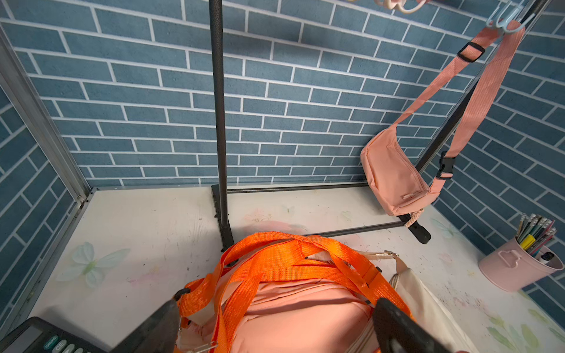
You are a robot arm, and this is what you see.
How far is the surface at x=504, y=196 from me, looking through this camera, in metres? 0.633
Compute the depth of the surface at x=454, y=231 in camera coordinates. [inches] 27.2
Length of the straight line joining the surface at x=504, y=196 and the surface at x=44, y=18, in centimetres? 120.6
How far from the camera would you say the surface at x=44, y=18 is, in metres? 0.345
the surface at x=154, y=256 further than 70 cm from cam no
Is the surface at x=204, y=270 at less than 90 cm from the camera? yes
